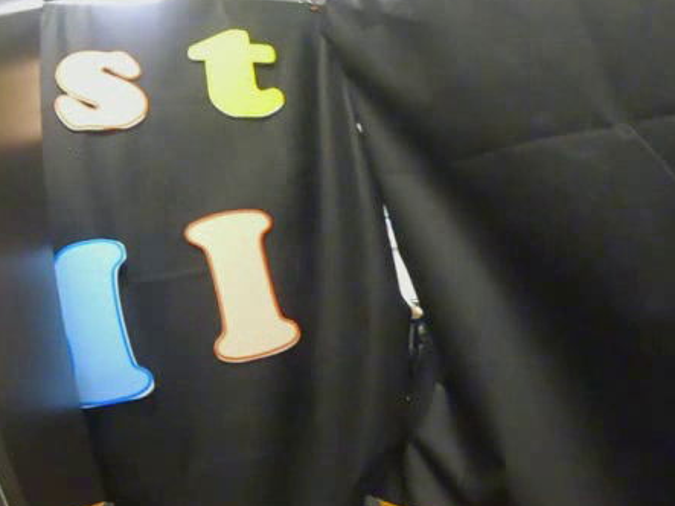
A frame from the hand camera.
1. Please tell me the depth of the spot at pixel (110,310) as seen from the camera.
71.6 cm
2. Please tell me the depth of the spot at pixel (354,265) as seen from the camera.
97.4 cm
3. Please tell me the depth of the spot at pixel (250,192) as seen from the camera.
93.3 cm
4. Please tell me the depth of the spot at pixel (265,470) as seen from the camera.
84.1 cm
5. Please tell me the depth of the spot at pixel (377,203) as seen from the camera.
100.1 cm
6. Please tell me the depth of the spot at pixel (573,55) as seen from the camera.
55.4 cm
